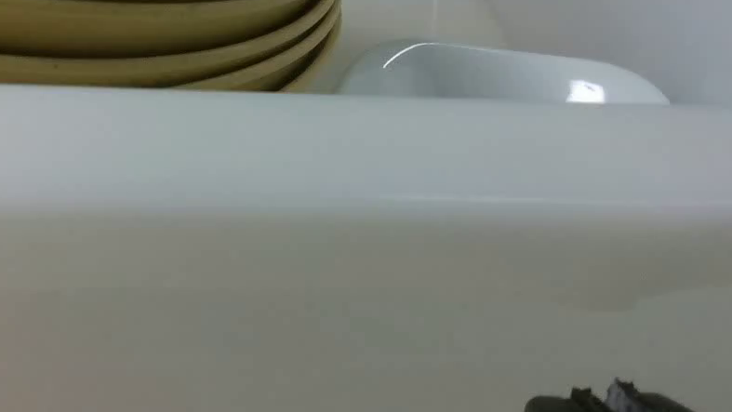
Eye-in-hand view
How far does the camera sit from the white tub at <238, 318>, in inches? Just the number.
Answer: 7
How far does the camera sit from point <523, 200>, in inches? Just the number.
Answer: 6
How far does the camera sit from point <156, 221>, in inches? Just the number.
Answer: 6
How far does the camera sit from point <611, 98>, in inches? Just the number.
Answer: 13
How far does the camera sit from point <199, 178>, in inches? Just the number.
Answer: 6
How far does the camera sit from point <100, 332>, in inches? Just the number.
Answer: 7
